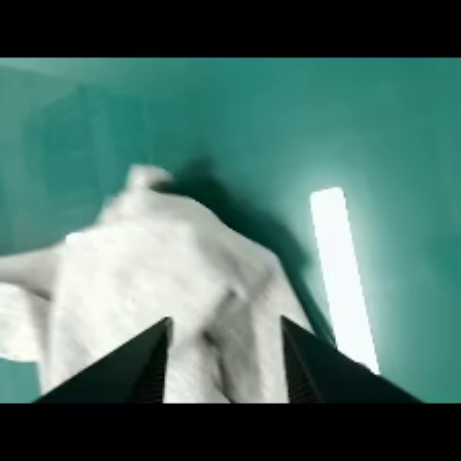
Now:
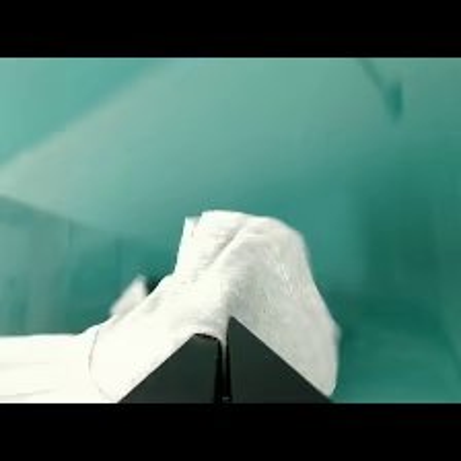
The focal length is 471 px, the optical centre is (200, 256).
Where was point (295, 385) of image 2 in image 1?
on the gripper
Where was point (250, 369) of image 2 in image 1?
on the gripper
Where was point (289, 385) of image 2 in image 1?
on the gripper
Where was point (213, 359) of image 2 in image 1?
on the gripper
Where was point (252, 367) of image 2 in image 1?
on the gripper
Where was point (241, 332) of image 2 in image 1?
on the gripper
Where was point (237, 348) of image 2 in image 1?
on the gripper
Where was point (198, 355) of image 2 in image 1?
on the gripper
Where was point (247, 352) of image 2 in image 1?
on the gripper
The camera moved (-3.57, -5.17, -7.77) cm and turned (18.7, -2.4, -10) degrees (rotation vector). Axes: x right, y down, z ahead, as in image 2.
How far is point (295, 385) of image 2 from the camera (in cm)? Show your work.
Match in image 1: it moves with the camera, so can't triangulate
Depth ≈ 11.1 cm
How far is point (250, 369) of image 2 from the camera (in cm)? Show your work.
Match in image 1: it moves with the camera, so can't triangulate
Depth ≈ 12.2 cm
